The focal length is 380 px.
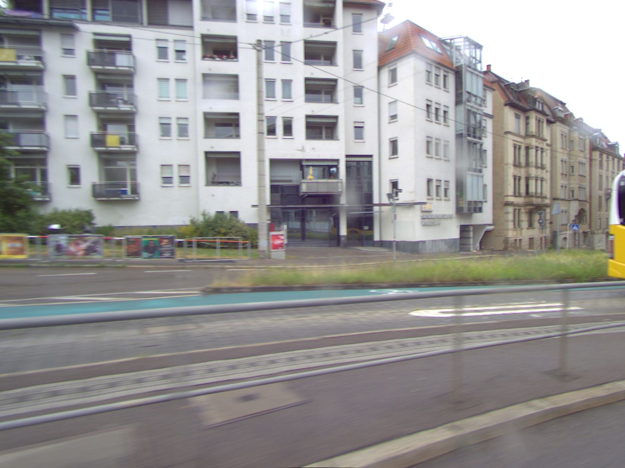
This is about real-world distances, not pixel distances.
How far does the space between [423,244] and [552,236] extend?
98.2 feet

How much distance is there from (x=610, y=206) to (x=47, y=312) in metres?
13.4

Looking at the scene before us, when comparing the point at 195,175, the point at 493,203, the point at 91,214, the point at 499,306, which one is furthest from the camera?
the point at 493,203

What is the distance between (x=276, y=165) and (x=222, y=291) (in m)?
22.4

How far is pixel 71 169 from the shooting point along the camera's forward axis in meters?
34.6

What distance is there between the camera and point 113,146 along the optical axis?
27990 mm

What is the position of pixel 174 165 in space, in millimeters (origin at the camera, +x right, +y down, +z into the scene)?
(-10377, -4940, 29264)

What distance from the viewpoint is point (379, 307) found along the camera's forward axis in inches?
295

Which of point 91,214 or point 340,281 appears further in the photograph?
point 91,214

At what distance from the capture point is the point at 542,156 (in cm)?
4393

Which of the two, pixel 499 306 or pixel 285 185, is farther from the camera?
pixel 285 185

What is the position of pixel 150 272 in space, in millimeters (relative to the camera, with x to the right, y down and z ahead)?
(-6287, 1450, 15131)

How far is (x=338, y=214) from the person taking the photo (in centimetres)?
3055

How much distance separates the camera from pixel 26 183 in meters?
20.9

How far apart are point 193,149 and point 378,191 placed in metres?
15.0

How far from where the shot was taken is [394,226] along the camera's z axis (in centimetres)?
3068

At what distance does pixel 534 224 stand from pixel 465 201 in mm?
16909

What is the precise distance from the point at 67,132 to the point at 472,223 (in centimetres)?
3600

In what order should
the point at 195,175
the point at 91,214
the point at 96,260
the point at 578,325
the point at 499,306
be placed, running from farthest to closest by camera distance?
the point at 195,175 > the point at 91,214 > the point at 96,260 > the point at 499,306 > the point at 578,325

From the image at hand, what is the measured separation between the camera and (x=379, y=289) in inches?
391

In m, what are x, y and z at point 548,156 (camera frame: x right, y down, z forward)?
(31.16, -9.88, 49.92)

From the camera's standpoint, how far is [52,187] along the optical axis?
1107 inches

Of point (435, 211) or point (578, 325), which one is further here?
point (435, 211)
